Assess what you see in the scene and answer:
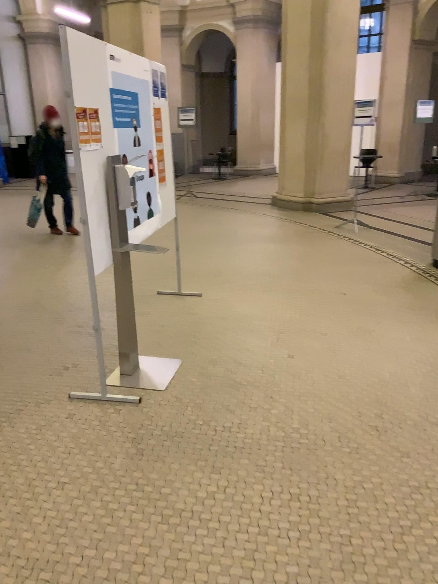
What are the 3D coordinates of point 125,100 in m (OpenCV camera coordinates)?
(-0.57, -1.13, 2.96)

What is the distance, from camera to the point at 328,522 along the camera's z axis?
1.91 meters

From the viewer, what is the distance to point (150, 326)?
380 centimetres

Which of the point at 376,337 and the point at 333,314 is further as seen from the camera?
the point at 333,314

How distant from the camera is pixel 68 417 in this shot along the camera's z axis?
262 cm

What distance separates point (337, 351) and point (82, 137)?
211 cm

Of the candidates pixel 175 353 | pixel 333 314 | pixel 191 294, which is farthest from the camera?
pixel 191 294

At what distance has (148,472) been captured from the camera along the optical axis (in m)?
2.21

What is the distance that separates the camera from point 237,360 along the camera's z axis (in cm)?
323

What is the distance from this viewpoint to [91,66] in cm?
243

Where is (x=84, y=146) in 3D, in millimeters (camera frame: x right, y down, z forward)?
(-681, -712, 2469)

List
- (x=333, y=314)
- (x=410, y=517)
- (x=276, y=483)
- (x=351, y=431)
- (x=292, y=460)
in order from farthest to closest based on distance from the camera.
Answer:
(x=333, y=314) > (x=351, y=431) > (x=292, y=460) > (x=276, y=483) > (x=410, y=517)

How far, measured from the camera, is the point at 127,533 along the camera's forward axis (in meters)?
1.88

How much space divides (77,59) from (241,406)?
200 cm

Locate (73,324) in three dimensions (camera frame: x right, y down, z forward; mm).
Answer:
(-1163, 307, 3881)

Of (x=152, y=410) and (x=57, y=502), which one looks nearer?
(x=57, y=502)

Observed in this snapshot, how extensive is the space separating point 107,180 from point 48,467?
149 cm

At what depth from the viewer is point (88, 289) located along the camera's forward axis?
256cm

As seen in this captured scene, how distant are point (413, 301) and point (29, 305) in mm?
3369

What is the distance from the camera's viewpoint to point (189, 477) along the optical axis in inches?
85.8

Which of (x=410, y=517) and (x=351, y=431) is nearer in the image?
(x=410, y=517)

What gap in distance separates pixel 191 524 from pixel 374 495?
2.56ft

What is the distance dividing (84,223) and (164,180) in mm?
1558
